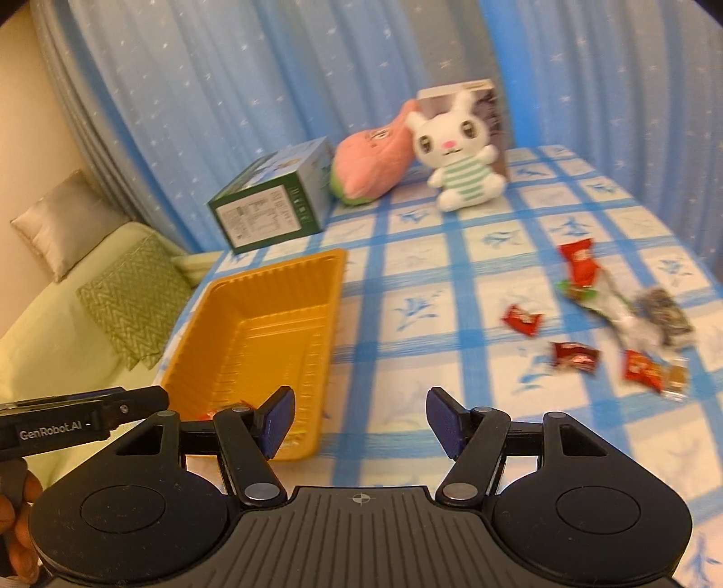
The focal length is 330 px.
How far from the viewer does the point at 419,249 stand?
0.474 metres

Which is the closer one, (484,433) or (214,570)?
(214,570)

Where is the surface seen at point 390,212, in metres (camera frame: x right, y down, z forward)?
(0.055, -0.181, 0.590)

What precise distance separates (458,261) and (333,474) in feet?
0.998

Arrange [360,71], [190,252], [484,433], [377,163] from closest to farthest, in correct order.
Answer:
1. [484,433]
2. [377,163]
3. [360,71]
4. [190,252]

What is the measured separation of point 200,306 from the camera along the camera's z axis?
1.424 ft

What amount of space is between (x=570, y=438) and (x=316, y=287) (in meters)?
0.395

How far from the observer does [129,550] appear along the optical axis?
3.4 cm

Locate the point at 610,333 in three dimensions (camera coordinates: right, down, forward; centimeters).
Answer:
(25.8, 2.1, 27.9)

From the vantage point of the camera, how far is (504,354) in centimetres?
31.3

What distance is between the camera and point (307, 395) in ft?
1.161

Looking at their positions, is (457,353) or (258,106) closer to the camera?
(457,353)

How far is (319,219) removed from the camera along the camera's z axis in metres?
0.603

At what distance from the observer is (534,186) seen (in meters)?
0.518

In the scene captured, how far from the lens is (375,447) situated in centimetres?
28.9

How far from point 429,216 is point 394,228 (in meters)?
0.063

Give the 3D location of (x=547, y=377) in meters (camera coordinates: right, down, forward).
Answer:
(0.175, 0.060, 0.277)

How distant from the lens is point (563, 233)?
40.2 centimetres

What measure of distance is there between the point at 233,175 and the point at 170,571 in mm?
1215

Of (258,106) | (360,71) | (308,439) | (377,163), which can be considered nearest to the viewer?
(308,439)

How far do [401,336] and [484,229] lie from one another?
21.8 centimetres

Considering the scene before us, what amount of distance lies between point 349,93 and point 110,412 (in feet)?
2.821

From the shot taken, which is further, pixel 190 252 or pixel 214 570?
pixel 190 252
